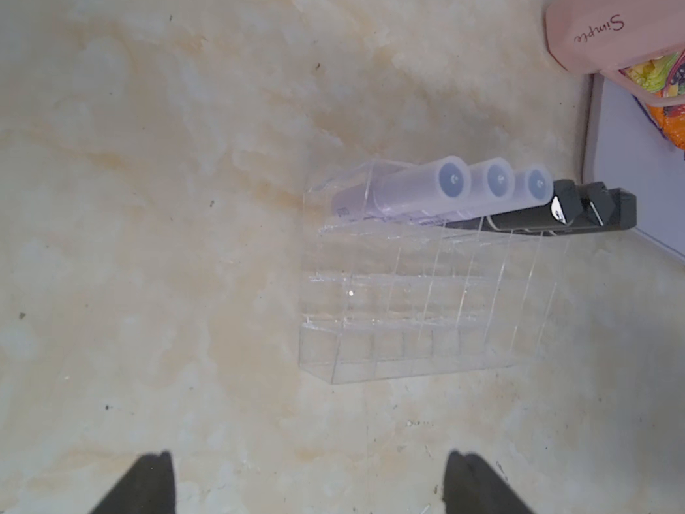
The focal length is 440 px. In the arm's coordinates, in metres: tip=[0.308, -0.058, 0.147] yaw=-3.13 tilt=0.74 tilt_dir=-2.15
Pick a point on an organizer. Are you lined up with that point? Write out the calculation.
Organizer: at (419, 299)
Spot straight below the gripper: (174, 362)
Gap right in the picture: about 0.150 m
Gap up in the picture: about 0.024 m
Picture right, in the arm's axes = (cos(yaw), sin(yaw)) = (cos(-3.13), sin(-3.13)) = (-1.000, -0.012)
Picture up, in the arm's axes = (-sin(yaw), cos(yaw)) = (0.012, -1.000)
Move = gap right * picture right + gap up * picture up = 0.150 * (-1.000, -0.012) + 0.024 * (0.012, -1.000) = (-0.150, -0.026) m
New position = tip + move = (0.308, -0.058) + (-0.150, -0.026) = (0.158, -0.084) m
Length of the move = sqrt((-0.150)^2 + (-0.026)^2) = 0.152 m
Lined up (within 0.02 m)? 0.152 >= 0.02, so no
